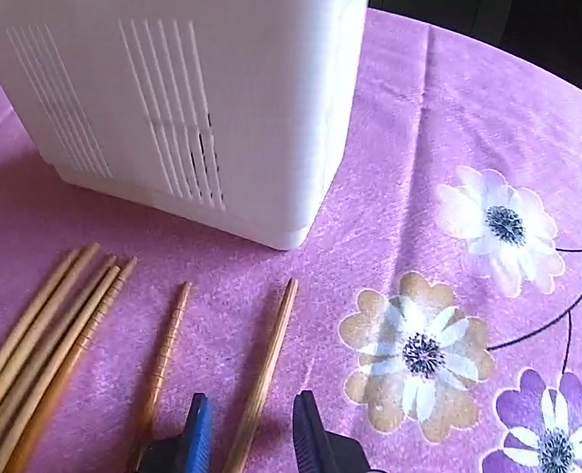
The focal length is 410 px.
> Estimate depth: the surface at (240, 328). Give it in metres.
0.143
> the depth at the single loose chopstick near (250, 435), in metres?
0.119
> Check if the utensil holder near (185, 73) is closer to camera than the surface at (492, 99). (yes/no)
Yes.
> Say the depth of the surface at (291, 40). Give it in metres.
0.084
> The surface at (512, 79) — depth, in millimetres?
267
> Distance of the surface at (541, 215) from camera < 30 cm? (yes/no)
Yes.
